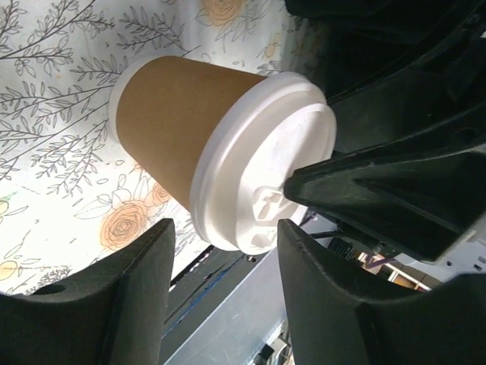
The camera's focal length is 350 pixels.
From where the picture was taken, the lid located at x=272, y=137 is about 0.13 metres away.
